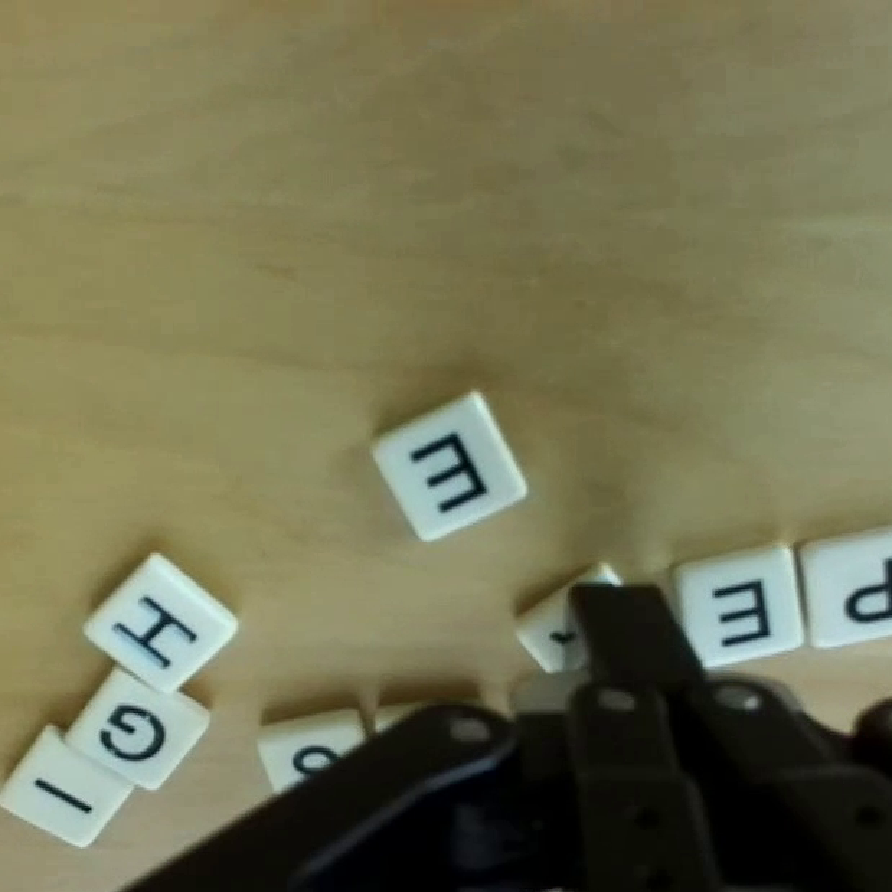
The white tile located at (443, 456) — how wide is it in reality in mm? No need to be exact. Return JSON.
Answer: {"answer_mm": 19}
